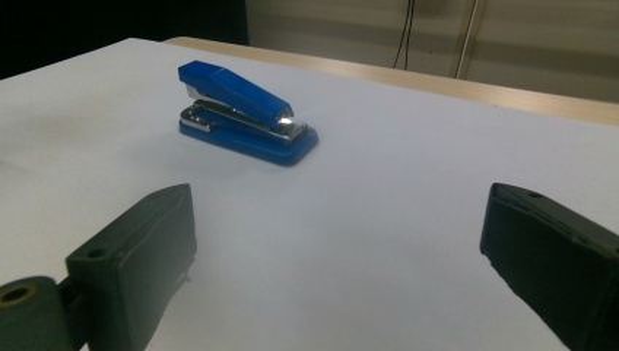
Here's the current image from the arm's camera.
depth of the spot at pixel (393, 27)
133.9 cm.

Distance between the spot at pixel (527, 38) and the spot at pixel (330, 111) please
125.6 cm.

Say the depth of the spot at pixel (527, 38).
118.2 cm.

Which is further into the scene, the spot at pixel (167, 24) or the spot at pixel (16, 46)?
The spot at pixel (167, 24).

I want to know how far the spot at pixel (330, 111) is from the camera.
32.1 cm.

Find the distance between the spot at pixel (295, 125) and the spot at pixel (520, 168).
17.8 cm.

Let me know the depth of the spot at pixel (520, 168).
23.9 cm.

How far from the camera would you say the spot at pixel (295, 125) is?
26.8 cm.

